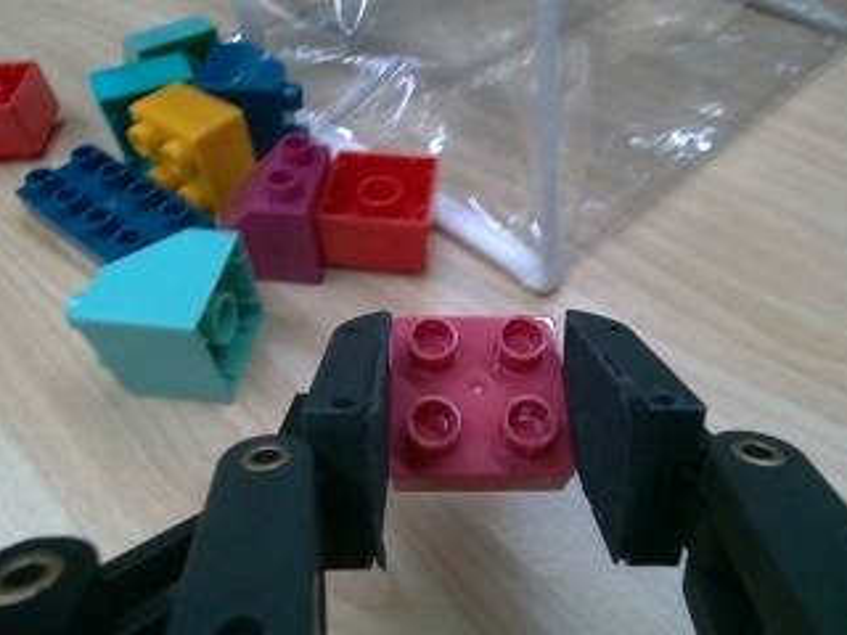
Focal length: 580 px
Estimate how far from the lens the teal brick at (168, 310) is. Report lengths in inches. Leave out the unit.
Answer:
5.0
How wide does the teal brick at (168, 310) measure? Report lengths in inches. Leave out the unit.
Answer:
1.9
